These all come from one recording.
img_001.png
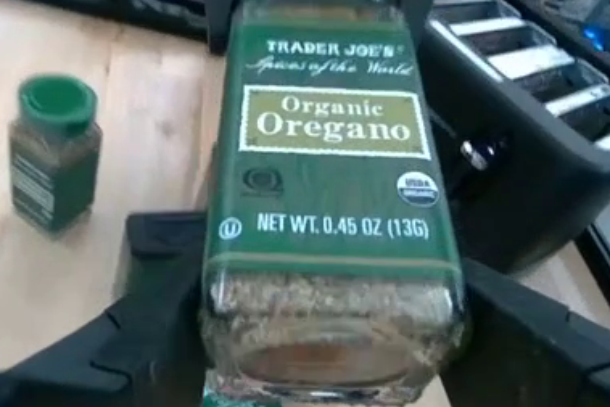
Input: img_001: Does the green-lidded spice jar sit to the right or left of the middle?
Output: Left
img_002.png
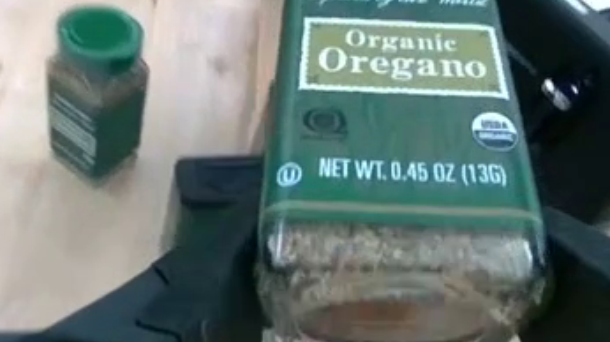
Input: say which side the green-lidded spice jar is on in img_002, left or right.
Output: Left
